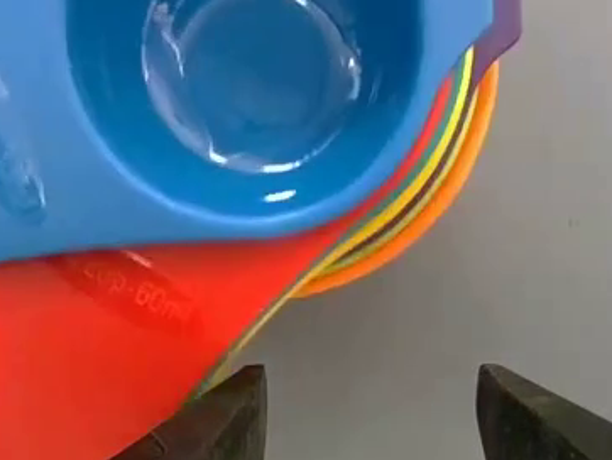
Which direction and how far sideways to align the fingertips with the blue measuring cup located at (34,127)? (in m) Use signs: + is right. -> -0.052
